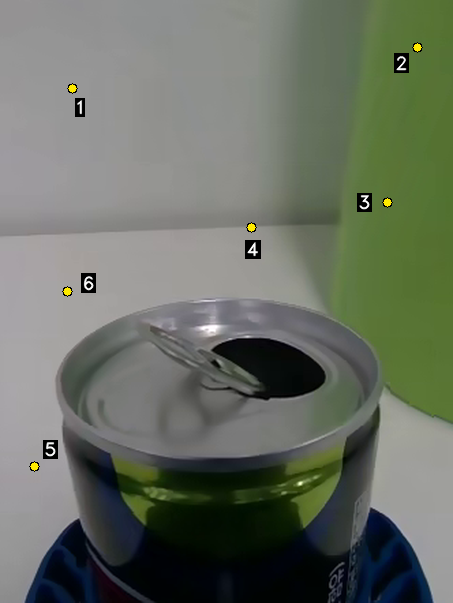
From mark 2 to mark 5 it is 7.2in.
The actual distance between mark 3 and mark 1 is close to 6.7in.
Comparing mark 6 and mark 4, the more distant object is mark 4.
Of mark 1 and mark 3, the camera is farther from mark 1.
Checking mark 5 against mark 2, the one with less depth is mark 2.
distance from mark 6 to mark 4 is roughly 4.4in
